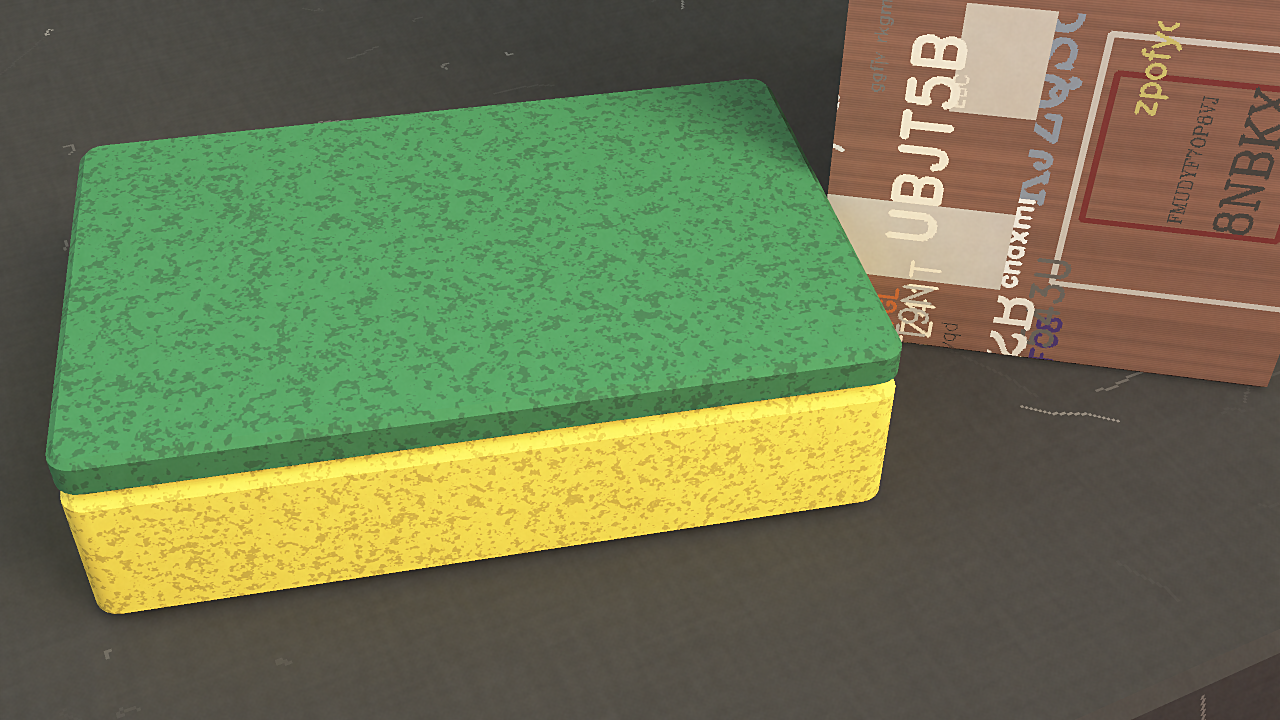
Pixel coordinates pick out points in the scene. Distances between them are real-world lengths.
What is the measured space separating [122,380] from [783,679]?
89 millimetres

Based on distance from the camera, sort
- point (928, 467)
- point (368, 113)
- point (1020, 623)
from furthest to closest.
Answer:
point (368, 113) > point (928, 467) > point (1020, 623)

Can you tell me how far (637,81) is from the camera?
293mm

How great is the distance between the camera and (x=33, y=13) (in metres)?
0.311

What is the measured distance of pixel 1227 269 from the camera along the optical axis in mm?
215

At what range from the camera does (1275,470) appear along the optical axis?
0.708 feet

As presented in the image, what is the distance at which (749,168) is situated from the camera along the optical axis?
0.723 feet

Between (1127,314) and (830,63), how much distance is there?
9.7cm

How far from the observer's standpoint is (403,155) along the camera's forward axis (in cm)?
22.2

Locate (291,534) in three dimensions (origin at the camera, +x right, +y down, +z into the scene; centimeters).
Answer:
(-4.3, 2.2, 18.9)

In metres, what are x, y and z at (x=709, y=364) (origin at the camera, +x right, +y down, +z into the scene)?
(0.009, 0.001, 0.188)

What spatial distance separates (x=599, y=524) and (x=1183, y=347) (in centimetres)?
9.3

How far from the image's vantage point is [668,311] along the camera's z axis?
0.196m

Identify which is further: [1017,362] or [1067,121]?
[1017,362]

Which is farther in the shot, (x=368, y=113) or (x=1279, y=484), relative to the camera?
(x=368, y=113)

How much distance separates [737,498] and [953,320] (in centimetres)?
5.1

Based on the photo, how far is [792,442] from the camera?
0.197 meters
